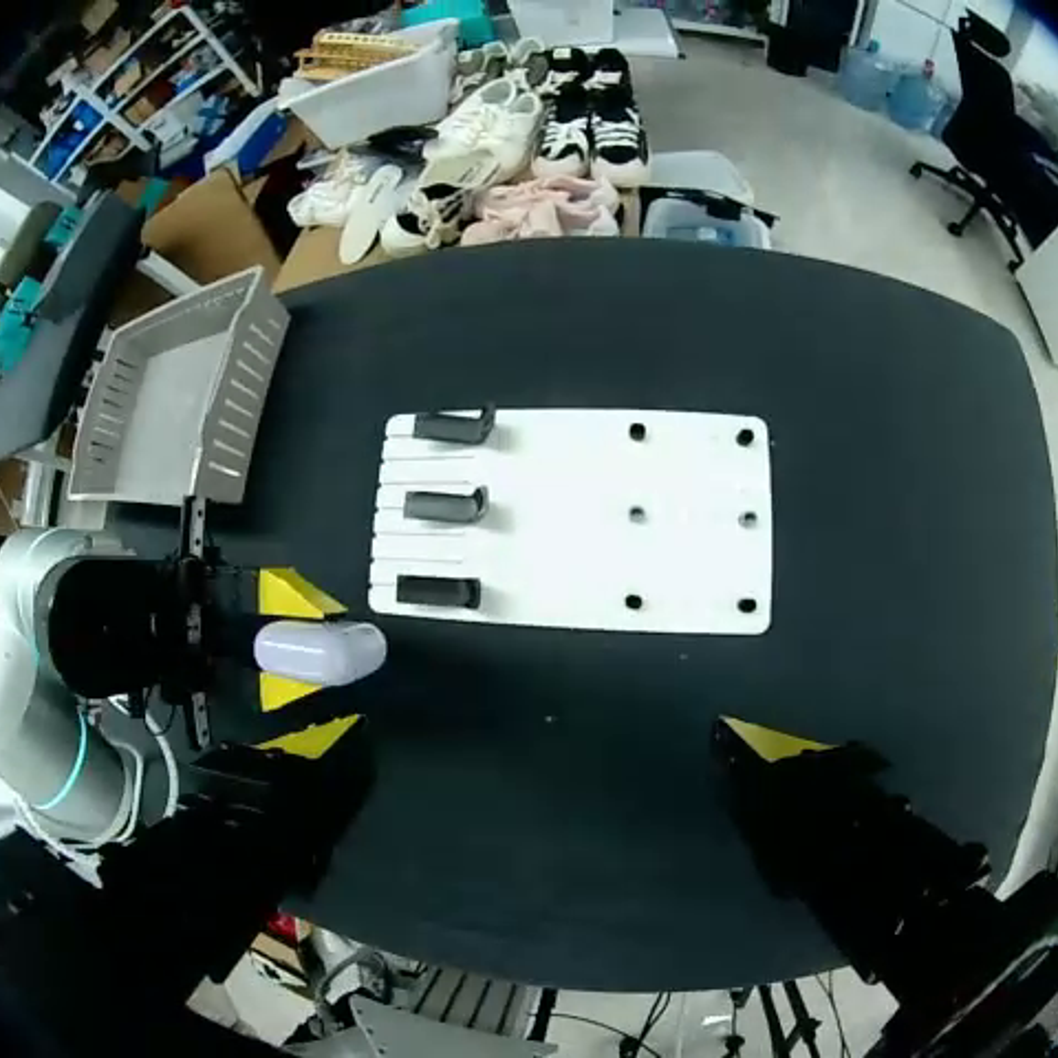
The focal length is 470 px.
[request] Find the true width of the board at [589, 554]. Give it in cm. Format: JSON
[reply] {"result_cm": 16.1}
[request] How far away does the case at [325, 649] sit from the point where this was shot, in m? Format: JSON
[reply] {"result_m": 0.159}
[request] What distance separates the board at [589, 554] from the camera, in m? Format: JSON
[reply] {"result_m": 0.324}
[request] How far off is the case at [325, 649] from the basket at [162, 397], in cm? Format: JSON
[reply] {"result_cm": 56.7}
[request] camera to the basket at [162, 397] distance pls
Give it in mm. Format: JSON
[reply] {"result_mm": 441}
